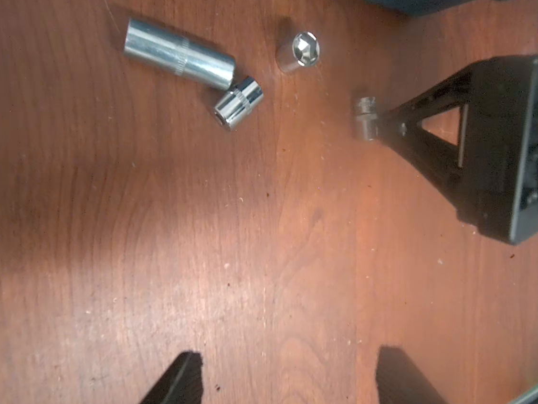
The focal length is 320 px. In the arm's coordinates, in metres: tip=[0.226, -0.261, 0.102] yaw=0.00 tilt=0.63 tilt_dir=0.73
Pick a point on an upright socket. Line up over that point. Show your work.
Upright socket: pixel (300, 50)
Spot straight below the gripper: (214, 262)
Gap right in the picture ≈ 0.044 m
Gap up in the picture ≈ 0.106 m
Picture right, in the arm's axes = (cos(yaw), sin(yaw)) = (cos(0.00), sin(0.00)) = (1.000, 0.000)
Picture up, in the arm's axes = (-sin(yaw), cos(yaw)) = (0.000, 1.000)
Move = gap right × picture right + gap up × picture up = 0.044 × (1.000, 0.000) + 0.106 × (0.000, 1.000) = (0.044, 0.106) m
Target = tip + move = (0.226, -0.261) + (0.044, 0.106) = (0.270, -0.155) m
Distance to move = √(0.044² + 0.106²) = 0.115 m
Lined up to begin with (within 0.02 m)? 0.115 ≥ 0.02, so no
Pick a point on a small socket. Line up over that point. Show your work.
Small socket: pixel (365, 117)
Spot straight below the gripper: (214, 262)
Gap right in the picture ≈ 0.096 m
Gap up in the picture ≈ 0.076 m
Picture right, in the arm's axes = (cos(yaw), sin(yaw)) = (cos(0.00), sin(0.00)) = (1.000, 0.000)
Picture up, in the arm's axes = (-sin(yaw), cos(yaw)) = (0.000, 1.000)
Move = gap right × picture right + gap up × picture up = 0.096 × (1.000, 0.000) + 0.076 × (0.000, 1.000) = (0.096, 0.076) m
Target = tip + move = (0.226, -0.261) + (0.096, 0.076) = (0.322, -0.185) m
Distance to move = √(0.096² + 0.076²) = 0.122 m
Lined up to begin with (within 0.02 m)? 0.122 ≥ 0.02, so no
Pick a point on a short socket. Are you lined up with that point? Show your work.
Short socket: pixel (238, 103)
Spot straight below the gripper: (214, 262)
Gap right in the picture ≈ 0.010 m
Gap up in the picture ≈ 0.079 m
Picture right, in the arm's axes = (cos(yaw), sin(yaw)) = (cos(0.00), sin(0.00)) = (1.000, 0.000)
Picture up, in the arm's axes = (-sin(yaw), cos(yaw)) = (0.000, 1.000)
Move = gap right × picture right + gap up × picture up = 0.010 × (1.000, 0.000) + 0.079 × (0.000, 1.000) = (0.010, 0.079) m
Target = tip + move = (0.226, -0.261) + (0.010, 0.079) = (0.236, -0.182) m
Distance to move = √(0.010² + 0.079²) = 0.080 m
Lined up (within 0.02 m)? 0.080 ≥ 0.02, so no
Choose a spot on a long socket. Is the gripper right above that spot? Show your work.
Long socket: pixel (179, 53)
Spot straight below the gripper: (214, 262)
Gap right in the picture ≈ -0.018 m
Gap up in the picture ≈ 0.098 m
Picture right, in the arm's axes = (cos(yaw), sin(yaw)) = (cos(0.00), sin(0.00)) = (1.000, 0.000)
Picture up, in the arm's axes = (-sin(yaw), cos(yaw)) = (0.000, 1.000)
Move = gap right × picture right + gap up × picture up = -0.018 × (1.000, 0.000) + 0.098 × (0.000, 1.000) = (-0.018, 0.098) m
Target = tip + move = (0.226, -0.261) + (-0.018, 0.098) = (0.208, -0.163) m
Distance to move = √((-0.018)² + 0.098²) = 0.100 m
Lined up (within 0.02 m)? 0.100 ≥ 0.02, so no
